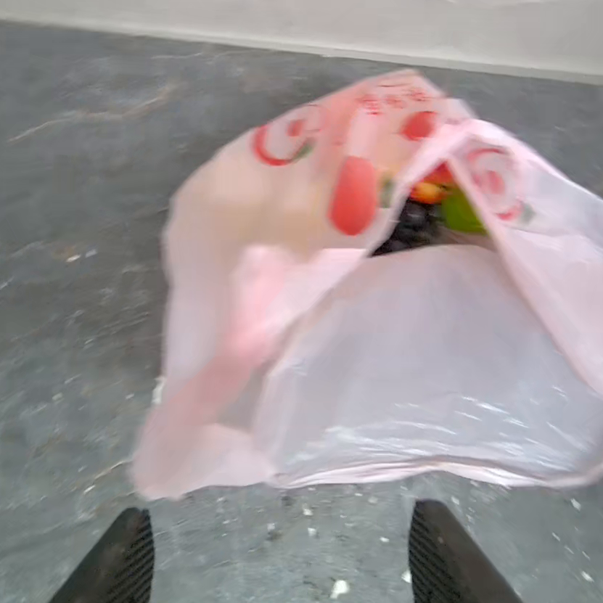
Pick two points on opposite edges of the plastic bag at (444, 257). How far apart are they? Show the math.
True size ≈ 23.4 cm
Opposite edges: (439, 92), (451, 472)
Size in pixels = √((451 − 439)² + (472 − 92)²) = 380 px
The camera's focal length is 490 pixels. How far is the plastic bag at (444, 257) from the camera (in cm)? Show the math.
Distance from the camera = focal length × true size ÷ size in pixels = 490 × 23.4 ÷ 380 = 30.2 cm
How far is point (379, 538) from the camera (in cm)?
36.3
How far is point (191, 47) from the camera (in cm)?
55.1
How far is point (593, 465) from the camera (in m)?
0.289
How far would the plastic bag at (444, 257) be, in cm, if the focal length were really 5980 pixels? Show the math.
Distance from the camera = focal length × true size ÷ size in pixels = 5980 × 23.4 ÷ 380 = 368.2 cm
